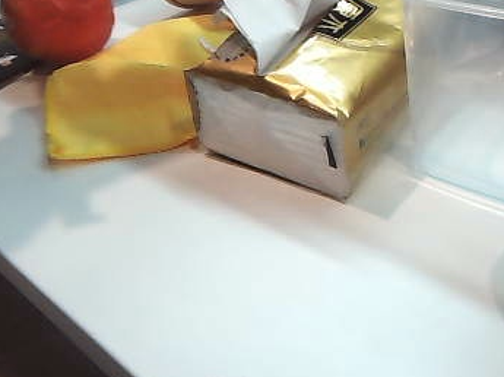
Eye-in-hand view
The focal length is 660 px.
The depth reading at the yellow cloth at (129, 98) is 431mm.
